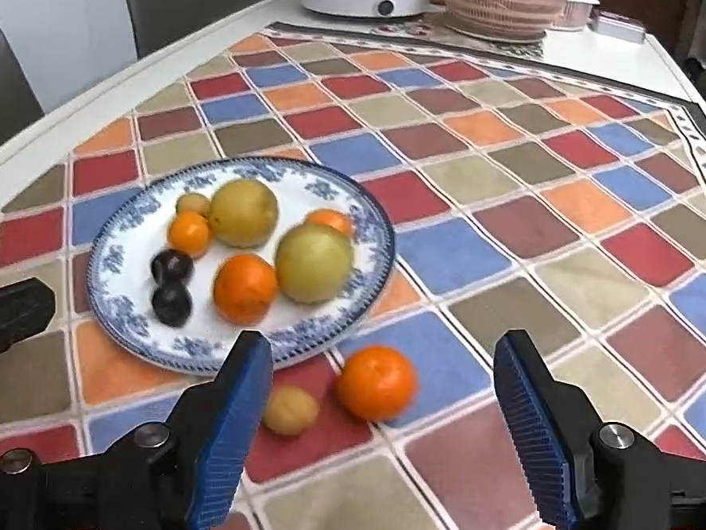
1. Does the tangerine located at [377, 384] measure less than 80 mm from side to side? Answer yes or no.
yes
